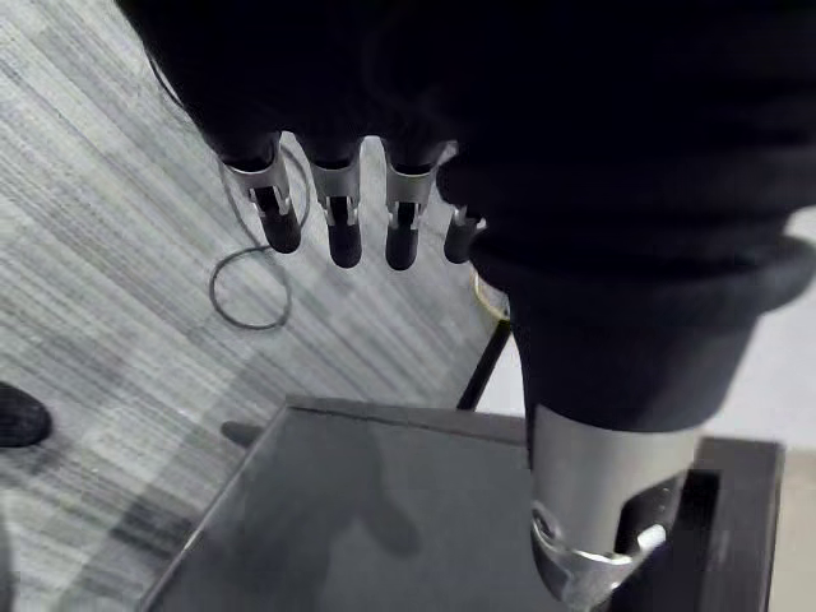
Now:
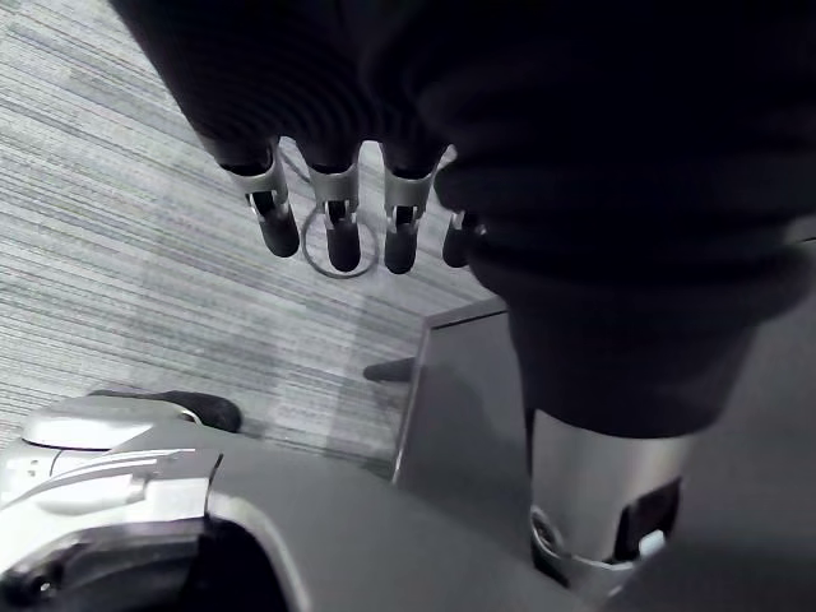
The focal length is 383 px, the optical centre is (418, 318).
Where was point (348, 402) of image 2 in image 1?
[191, 453]
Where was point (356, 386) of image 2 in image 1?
[207, 439]
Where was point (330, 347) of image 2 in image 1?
[196, 388]
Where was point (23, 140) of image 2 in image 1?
out of view
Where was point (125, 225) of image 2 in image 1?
[21, 184]
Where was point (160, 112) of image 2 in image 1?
[118, 102]
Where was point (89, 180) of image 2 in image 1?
[8, 131]
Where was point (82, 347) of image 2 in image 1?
out of view
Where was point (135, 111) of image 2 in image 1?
[94, 90]
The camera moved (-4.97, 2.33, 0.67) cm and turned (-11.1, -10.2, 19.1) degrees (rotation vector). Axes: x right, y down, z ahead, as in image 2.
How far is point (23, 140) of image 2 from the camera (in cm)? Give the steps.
Match in image 1: out of view, so can't triangulate
Depth: about 47.2 cm
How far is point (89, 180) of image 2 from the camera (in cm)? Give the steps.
Match in image 1: (8, 131)
Lens distortion: too large to triangulate
Depth: about 50.3 cm
